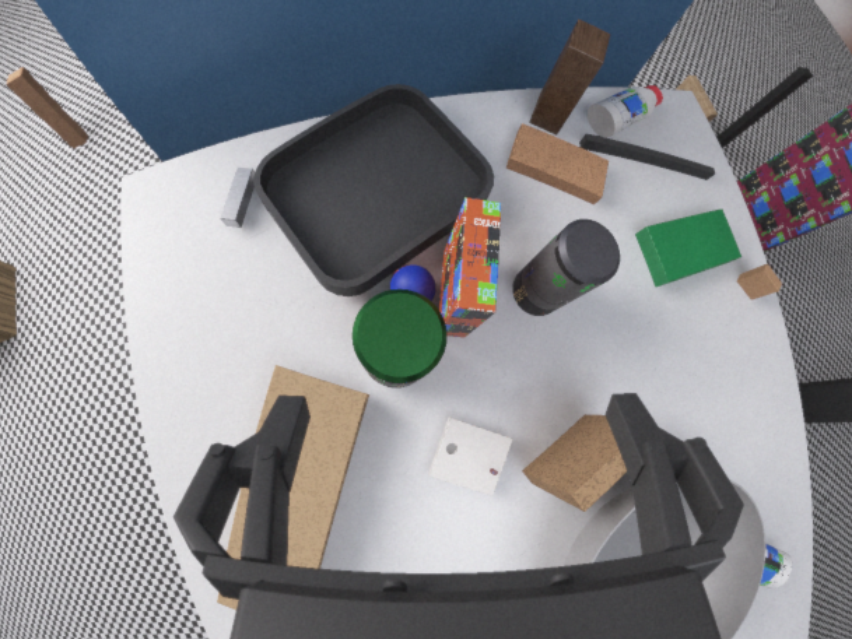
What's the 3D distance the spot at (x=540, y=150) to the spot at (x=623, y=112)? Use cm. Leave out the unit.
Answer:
12.6
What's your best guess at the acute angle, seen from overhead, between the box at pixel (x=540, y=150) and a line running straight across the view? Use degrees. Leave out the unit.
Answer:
19
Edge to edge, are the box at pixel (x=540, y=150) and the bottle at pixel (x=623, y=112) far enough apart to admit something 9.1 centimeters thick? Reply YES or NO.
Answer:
NO.
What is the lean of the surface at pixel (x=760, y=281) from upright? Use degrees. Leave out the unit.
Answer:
0
